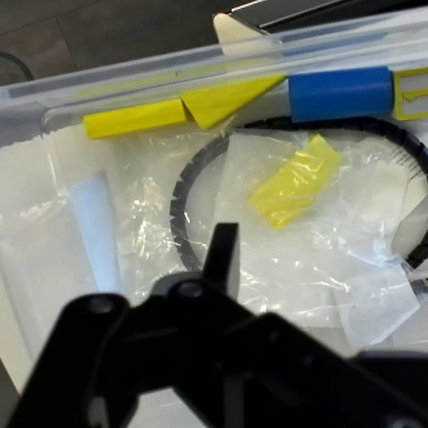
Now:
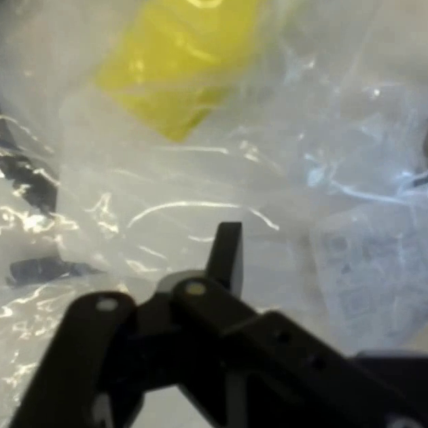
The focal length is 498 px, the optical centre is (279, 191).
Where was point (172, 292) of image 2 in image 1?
on the gripper
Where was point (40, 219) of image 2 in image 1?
hidden
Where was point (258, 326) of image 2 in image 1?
on the gripper
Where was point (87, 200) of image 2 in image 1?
hidden
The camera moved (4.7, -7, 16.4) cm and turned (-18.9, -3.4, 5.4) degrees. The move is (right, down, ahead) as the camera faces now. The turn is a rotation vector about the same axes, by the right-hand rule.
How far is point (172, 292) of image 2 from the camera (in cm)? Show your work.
In image 1: it moves with the camera, so can't triangulate
Estimated depth ~ 11.4 cm
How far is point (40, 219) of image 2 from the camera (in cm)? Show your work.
In image 1: hidden, so can't triangulate
Estimated depth ~ 20.3 cm
